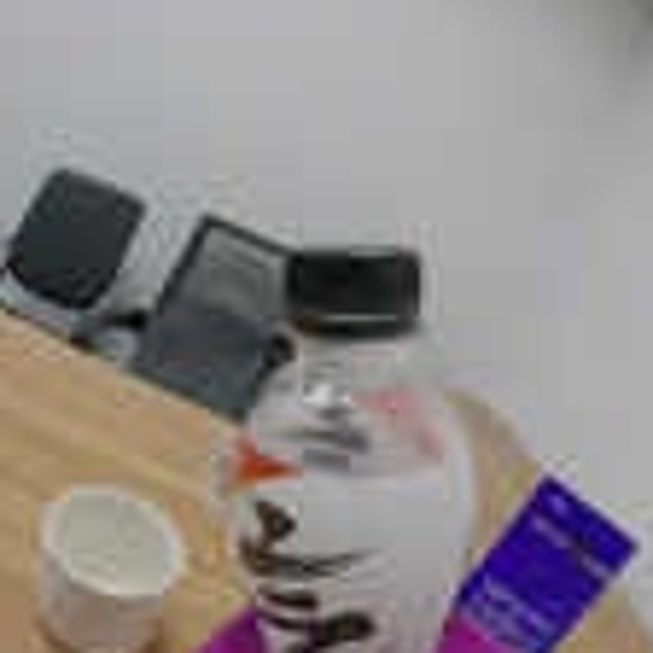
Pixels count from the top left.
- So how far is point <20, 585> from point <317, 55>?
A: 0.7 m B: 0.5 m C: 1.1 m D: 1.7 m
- D
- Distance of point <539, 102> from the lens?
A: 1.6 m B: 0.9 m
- A
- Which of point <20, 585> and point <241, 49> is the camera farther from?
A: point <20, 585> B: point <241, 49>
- B
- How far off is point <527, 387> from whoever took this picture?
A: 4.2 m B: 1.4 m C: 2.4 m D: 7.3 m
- B
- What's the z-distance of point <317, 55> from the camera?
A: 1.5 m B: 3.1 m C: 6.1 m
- A
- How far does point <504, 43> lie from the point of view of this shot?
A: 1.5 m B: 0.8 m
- A
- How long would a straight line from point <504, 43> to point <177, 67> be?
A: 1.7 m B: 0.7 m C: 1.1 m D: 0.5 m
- C
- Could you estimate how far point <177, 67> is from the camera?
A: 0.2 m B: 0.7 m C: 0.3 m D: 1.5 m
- D
